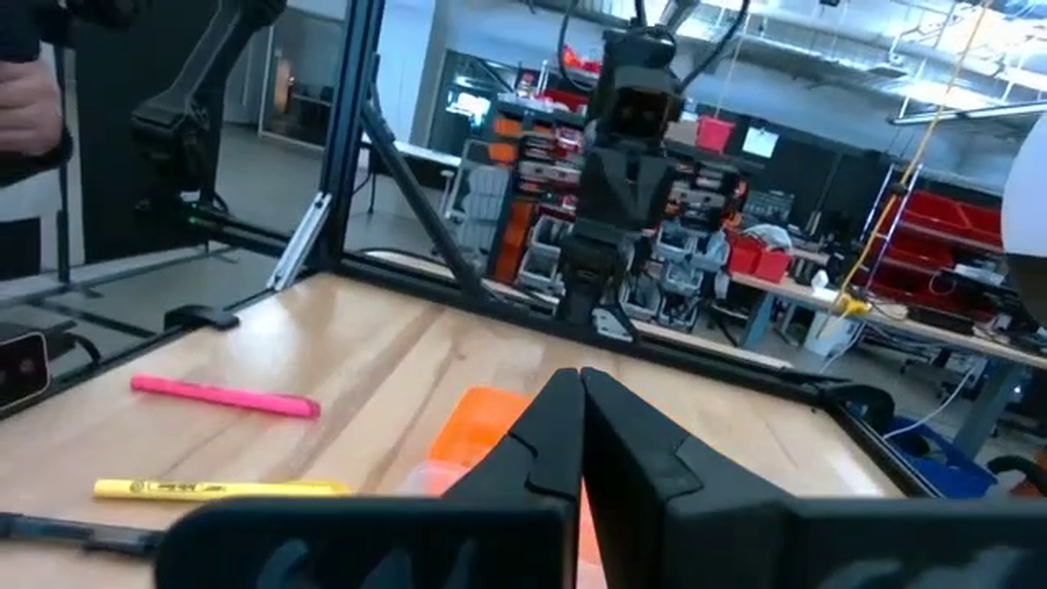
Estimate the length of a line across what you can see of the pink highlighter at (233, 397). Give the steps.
Actual size ≈ 13.6 cm
Opposite edges: (131, 383), (320, 410)
Size in the image = √((320 − 131)² + (410 − 383)²) = 191 px
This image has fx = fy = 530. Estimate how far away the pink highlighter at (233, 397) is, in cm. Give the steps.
Distance from the camera = focal length × actual size ÷ size in the image = 530 × 13.6 ÷ 191 = 37.7 cm
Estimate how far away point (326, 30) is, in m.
4.51
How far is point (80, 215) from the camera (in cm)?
219.0
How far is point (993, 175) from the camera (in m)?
4.05
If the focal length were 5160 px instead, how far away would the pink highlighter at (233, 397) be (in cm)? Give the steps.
Distance from the camera = focal length × actual size ÷ size in the image = 5160 × 13.6 ÷ 191 = 367.4 cm
